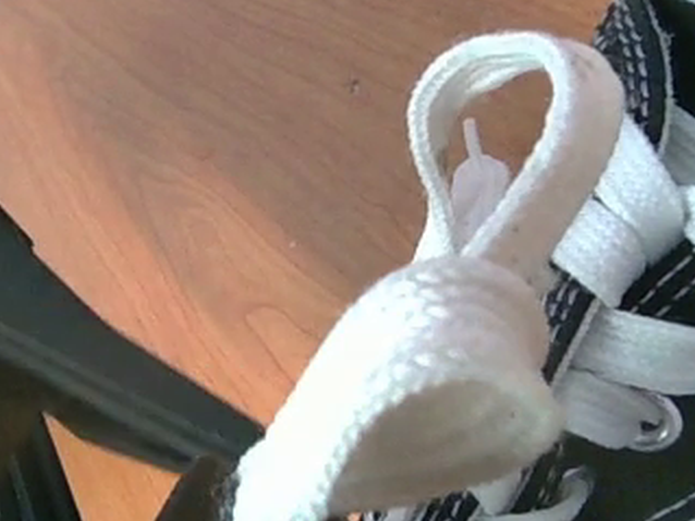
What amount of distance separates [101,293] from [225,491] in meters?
0.294

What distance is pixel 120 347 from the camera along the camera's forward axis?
4.78 inches

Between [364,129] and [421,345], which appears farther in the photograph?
[364,129]

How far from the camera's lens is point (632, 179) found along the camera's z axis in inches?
4.63

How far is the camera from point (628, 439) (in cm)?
12.4

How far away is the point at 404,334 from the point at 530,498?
0.072 metres

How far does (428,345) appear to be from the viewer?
68mm

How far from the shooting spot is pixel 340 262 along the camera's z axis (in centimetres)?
23.7

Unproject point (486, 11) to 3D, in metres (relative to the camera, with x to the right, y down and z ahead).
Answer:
(0.034, -0.060, 0.208)

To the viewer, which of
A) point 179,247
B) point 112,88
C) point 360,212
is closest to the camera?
point 360,212

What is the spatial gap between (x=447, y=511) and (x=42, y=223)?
1.180ft

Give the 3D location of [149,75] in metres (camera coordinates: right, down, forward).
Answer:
(-0.086, -0.080, 0.358)

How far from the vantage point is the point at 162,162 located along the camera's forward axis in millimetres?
334

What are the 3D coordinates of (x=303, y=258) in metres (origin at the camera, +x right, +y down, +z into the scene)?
(-0.013, -0.001, 0.251)

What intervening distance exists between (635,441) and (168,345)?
8.12 inches

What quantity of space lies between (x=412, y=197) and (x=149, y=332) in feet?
0.467

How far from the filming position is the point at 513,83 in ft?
0.650

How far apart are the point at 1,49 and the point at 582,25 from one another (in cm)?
48.4

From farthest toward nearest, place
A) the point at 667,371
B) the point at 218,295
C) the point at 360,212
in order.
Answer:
the point at 218,295
the point at 360,212
the point at 667,371

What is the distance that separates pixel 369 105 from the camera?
23.8cm

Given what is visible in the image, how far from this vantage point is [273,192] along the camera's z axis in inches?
10.58

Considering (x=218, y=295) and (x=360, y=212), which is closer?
(x=360, y=212)

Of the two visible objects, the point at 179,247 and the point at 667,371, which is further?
the point at 179,247
